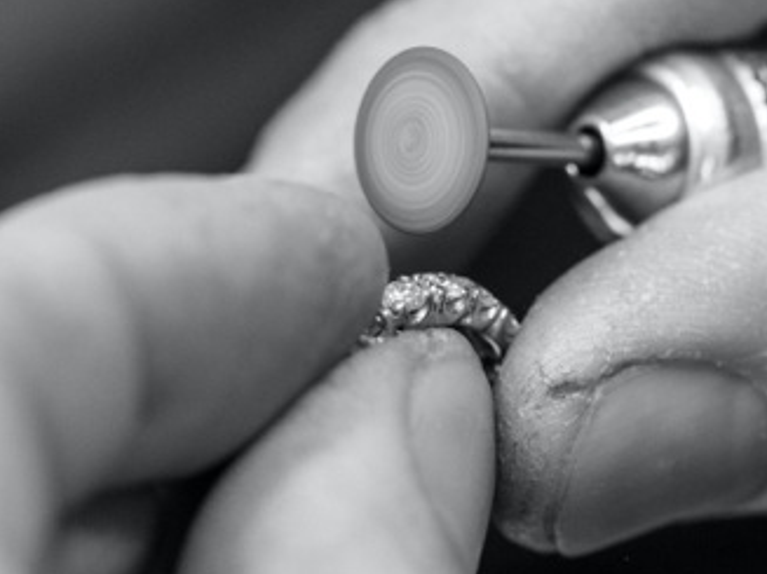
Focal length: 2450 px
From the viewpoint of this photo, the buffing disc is 7.1 inches away.
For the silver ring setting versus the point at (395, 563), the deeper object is the silver ring setting.
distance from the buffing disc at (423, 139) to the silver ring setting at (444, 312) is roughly 0.5 inches
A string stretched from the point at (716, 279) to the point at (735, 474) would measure 0.7 inches.
